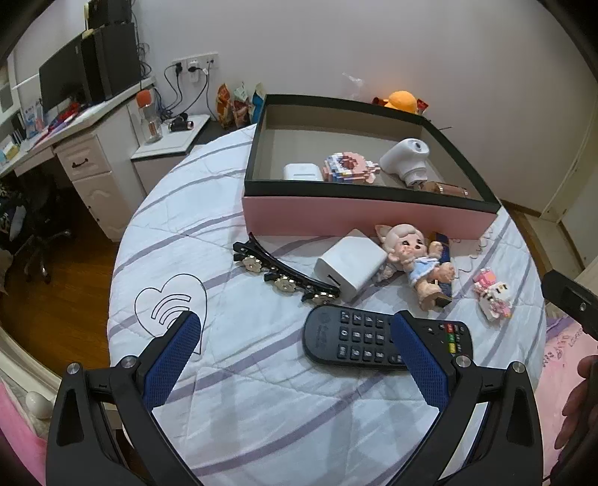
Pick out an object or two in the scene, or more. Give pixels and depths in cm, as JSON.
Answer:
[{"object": "small doll", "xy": [415, 258], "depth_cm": 16.4}, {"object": "white charger block", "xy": [350, 264], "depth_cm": 17.1}, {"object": "black hair clip", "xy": [284, 271], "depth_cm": 17.3}, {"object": "black remote control", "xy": [359, 340], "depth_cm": 14.1}]

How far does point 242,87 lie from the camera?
0.884 metres

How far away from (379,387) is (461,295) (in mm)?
123

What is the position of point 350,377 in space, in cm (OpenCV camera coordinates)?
(3.8, 8.9, 13.5)

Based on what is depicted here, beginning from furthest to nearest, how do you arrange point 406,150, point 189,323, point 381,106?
point 381,106 > point 406,150 > point 189,323

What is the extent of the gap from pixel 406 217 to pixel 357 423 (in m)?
0.174

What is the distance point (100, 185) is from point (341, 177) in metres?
1.027

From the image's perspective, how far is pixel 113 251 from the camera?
3.284 ft

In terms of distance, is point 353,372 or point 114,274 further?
point 114,274

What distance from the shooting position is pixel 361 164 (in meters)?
0.234

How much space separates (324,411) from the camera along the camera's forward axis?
0.393 feet

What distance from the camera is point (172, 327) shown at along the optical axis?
8.8cm

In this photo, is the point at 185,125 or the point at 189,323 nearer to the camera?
the point at 189,323

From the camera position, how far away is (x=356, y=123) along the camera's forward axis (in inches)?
13.17

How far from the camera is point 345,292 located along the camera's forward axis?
16.7cm

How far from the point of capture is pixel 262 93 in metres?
0.924

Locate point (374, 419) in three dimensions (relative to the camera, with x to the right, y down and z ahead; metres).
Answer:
(0.054, 0.116, 0.115)
